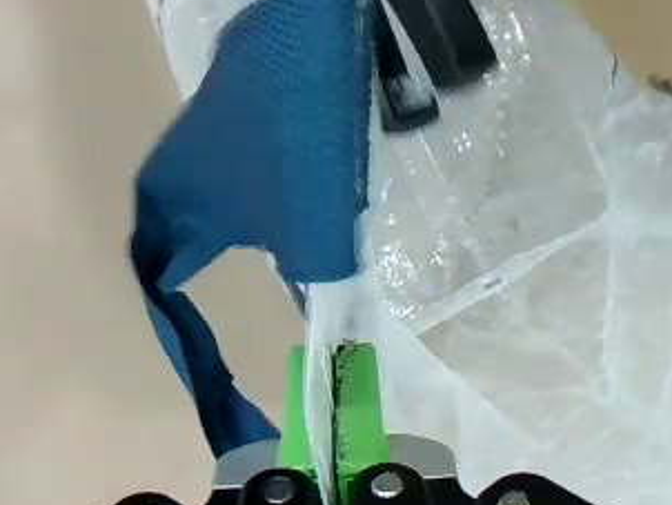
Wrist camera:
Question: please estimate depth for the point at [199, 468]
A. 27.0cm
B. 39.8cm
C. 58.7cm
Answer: B

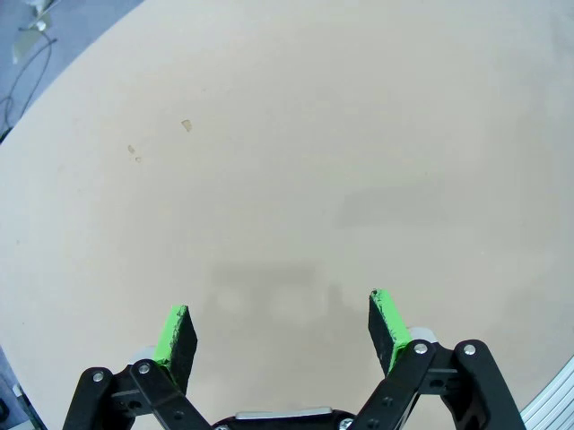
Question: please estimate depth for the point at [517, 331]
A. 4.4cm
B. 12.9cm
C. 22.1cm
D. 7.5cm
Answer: C

